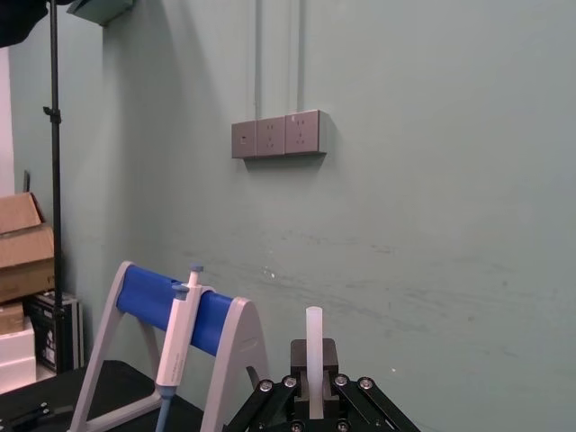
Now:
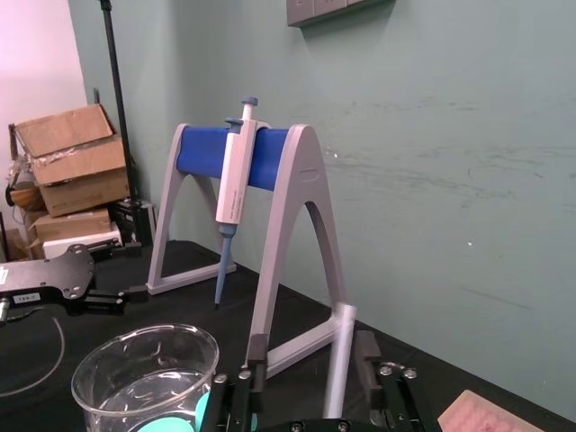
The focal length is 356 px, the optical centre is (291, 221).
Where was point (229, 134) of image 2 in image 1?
[175, 300]
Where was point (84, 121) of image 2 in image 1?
[9, 211]
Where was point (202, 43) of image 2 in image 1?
[148, 153]
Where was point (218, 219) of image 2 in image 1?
[159, 382]
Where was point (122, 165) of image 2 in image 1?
[49, 256]
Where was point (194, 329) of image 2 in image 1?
out of view
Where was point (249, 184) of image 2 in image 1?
[192, 343]
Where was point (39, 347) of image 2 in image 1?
out of view
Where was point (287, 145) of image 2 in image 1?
[230, 317]
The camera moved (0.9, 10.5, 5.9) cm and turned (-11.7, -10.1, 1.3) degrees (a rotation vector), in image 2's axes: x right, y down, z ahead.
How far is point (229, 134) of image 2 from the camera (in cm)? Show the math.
Same point in image 1: (175, 300)
Lens distortion: small
With the camera's turn undone = (175, 300) rotated by (11.7, 10.1, -1.3) degrees = (244, 226)
Shift in y = 226 − 134 = 92 px
Pixels from centre = 226 − 221 = 5 px
Depth = (focal length × move down − pixels from centre × move ahead) ÷ shift = (356 × 10.5 − 5 × 5.9) ÷ 92 = (3738 − 29.5) ÷ 92 = 3708.5 ÷ 92 = 40.3 cm
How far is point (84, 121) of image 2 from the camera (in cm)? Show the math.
Same point in image 1: (9, 211)
Lens distortion: small
With the camera's turn undone = (9, 211) rotated by (11.7, 10.1, -1.3) degrees = (94, 147)
Shift in y = 147 − 121 = 26 px
Pixels from centre = 147 − 221 = -74 px
Depth = (focal length × move down − pixels from centre × move ahead) ÷ shift = (356 × 10.5 − (-74) × 5.9) ÷ 26 = (3738 − (-436.6)) ÷ 26 = 4174.6 ÷ 26 = 160.6 cm
